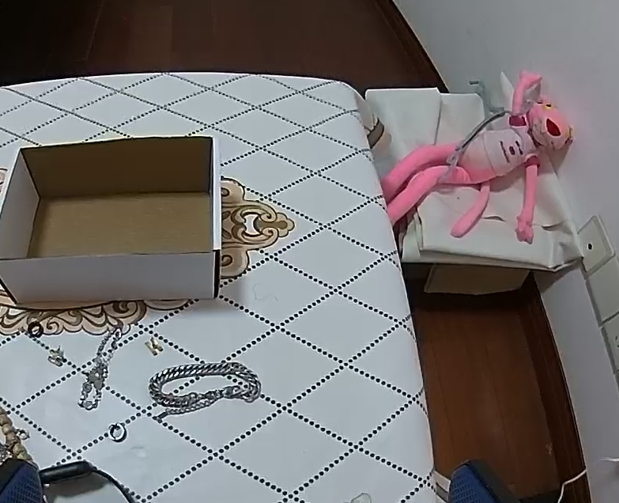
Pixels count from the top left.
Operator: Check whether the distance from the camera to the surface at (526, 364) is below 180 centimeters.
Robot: Yep
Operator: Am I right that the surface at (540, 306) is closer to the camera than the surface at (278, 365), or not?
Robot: Nope
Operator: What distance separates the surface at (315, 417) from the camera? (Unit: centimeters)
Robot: 35.0 centimeters, roughly.
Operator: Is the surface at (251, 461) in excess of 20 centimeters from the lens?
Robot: Yep
